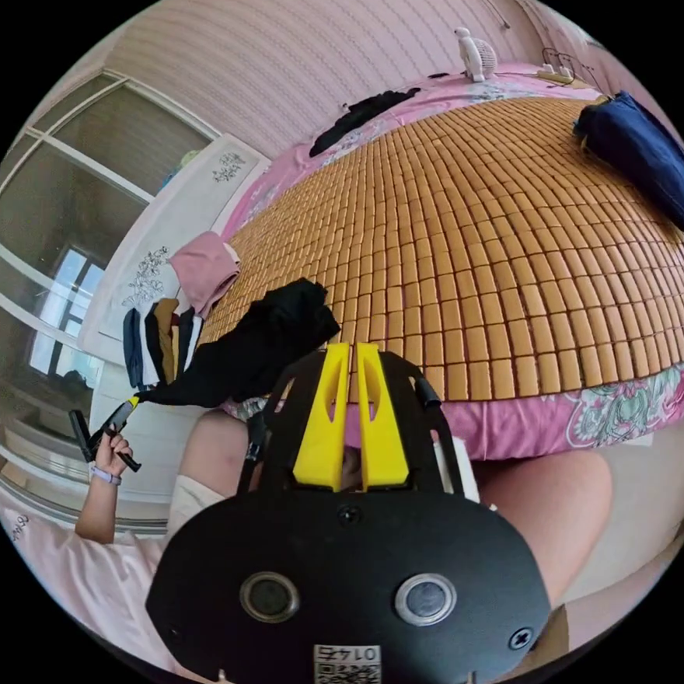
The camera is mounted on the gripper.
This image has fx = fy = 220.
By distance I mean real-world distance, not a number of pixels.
I'm wondering how far the spot at pixel [199, 448] is from the spot at pixel [478, 403]. Answer in a sentence.
The vector from the spot at pixel [478, 403] to the spot at pixel [199, 448] has a length of 19.5 inches.
From the camera's viewpoint, is the spot at pixel [348, 158] closer in than the spot at pixel [417, 272]?
No.
If I'm looking through this camera, how far away is the spot at pixel [478, 403]? Answer in a sentence.
Looking through the camera, the spot at pixel [478, 403] is about 7.0 inches away.
What distance is there between the spot at pixel [511, 373] and the spot at pixel [348, 158]? Answer in a sentence.
The estimated distance from the spot at pixel [348, 158] to the spot at pixel [511, 373] is 30.4 inches.
Using depth, how far is the spot at pixel [273, 157] from the spot at pixel [417, 272]? Answer in a sentence.
The distance from the spot at pixel [273, 157] to the spot at pixel [417, 272] is 77.5 inches.
In terms of distance from the camera, does the spot at pixel [170, 261] exceed the spot at pixel [511, 373]?
Yes.
Please tell me the depth of the spot at pixel [273, 157] as seen from the camera. Answer in a sentence.
The camera depth at the spot at pixel [273, 157] is 55.1 inches.
Depth estimate for the spot at pixel [199, 448], please. Answer in a sentence.
The range from the camera to the spot at pixel [199, 448] is 14.4 inches.
